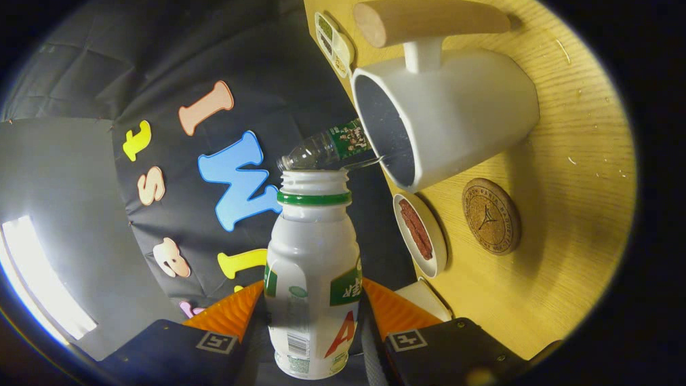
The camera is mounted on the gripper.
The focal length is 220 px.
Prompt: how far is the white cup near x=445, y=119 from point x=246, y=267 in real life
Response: 0.873 m.

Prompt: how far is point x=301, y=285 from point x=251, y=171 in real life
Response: 0.720 m.

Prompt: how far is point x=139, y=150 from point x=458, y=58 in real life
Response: 1.181 m.

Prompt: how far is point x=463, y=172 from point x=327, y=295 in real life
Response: 0.191 m.

